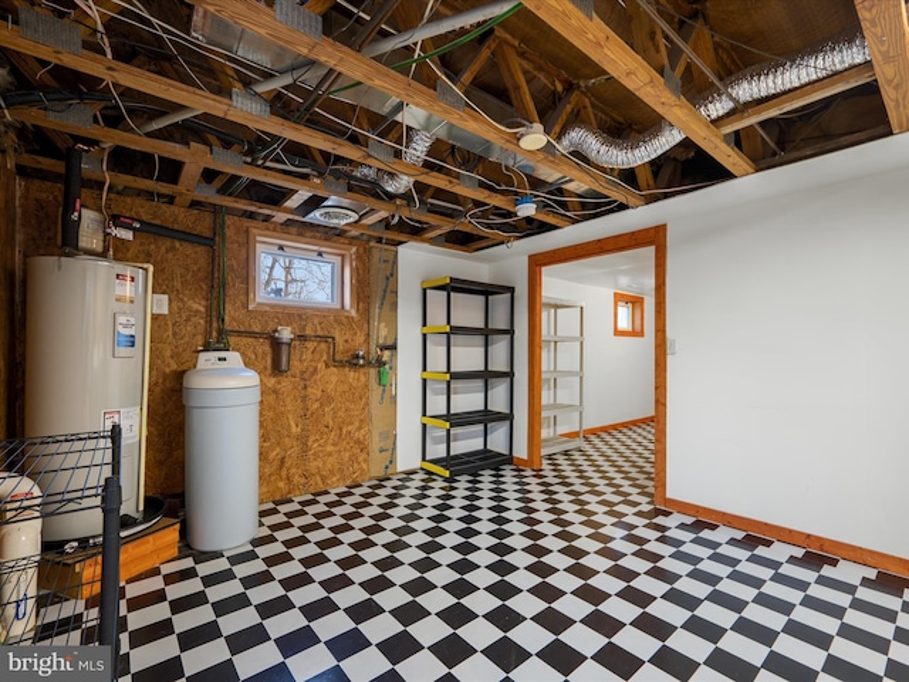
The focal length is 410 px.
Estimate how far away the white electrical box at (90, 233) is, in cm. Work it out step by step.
Endpoints: (91, 209), (90, 254)
Actual size ≈ 26.6 cm
Apparent size = √((91 − 90)² + (254 − 209)²) = 45 px
Depth = focal length × actual size ÷ apparent size = 410 × 26.6 ÷ 45 = 242.4 cm
